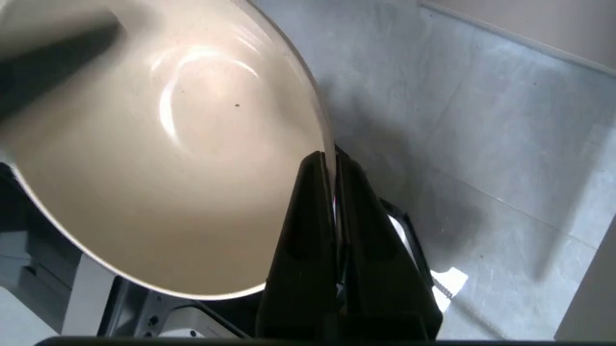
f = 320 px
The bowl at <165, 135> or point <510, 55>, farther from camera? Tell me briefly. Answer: Point <510, 55>.
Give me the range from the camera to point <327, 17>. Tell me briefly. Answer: 67.9 centimetres or so.
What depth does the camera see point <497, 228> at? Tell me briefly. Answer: Roughly 64.9 centimetres.
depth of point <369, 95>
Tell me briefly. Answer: 68.2 centimetres from the camera.
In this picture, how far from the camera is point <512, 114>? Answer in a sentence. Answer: I'd estimate 60.4 centimetres.
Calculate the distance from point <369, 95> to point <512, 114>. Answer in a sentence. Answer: They're about 28.0 centimetres apart.
